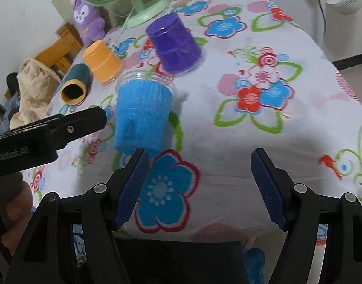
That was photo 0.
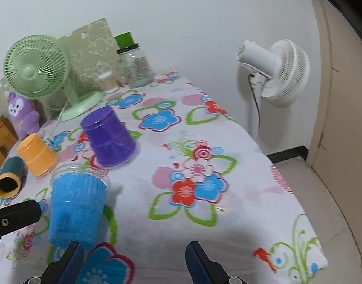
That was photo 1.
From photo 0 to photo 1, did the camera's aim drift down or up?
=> up
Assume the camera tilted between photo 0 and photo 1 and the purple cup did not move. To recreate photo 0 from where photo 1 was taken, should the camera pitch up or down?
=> down
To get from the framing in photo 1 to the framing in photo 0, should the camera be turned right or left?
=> left
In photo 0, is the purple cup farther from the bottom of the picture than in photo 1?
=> yes
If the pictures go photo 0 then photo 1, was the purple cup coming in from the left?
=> no
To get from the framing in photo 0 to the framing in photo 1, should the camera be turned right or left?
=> right
